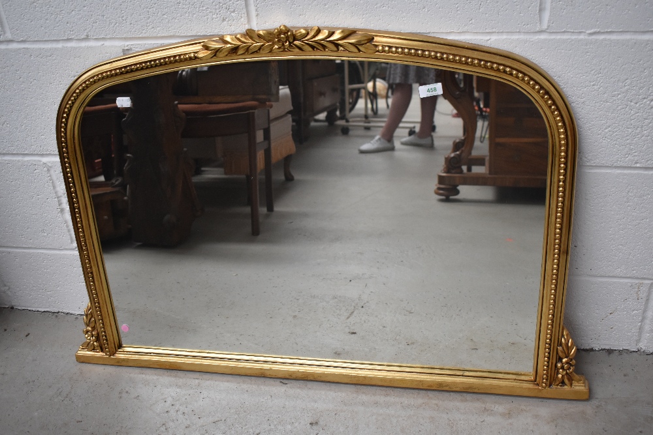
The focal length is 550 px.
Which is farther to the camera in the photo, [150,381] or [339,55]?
[150,381]

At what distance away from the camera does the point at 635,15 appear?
95 centimetres

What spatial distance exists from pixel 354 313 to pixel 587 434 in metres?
0.50

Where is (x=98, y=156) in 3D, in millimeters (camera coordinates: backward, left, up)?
(-1189, 491, 132)

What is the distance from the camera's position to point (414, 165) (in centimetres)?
113

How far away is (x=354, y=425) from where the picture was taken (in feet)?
3.61

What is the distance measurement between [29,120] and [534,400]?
1270mm

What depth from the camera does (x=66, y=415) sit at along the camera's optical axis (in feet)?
3.84

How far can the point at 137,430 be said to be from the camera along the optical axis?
1.12 metres

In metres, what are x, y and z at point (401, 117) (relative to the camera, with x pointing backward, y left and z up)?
(-1.12, -0.15, 0.20)

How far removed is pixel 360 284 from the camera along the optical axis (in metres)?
1.17

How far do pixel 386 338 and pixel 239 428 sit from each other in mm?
352

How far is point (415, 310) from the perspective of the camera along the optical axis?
1.16 meters

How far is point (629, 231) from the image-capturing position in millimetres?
1105

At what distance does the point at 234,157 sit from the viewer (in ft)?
3.82

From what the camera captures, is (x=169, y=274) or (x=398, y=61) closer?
(x=398, y=61)

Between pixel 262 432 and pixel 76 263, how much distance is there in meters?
0.69

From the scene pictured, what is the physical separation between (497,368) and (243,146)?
71 centimetres

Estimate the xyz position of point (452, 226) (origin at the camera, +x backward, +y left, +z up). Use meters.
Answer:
(-1.13, -0.26, -0.02)

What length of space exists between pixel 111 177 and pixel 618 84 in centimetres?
104
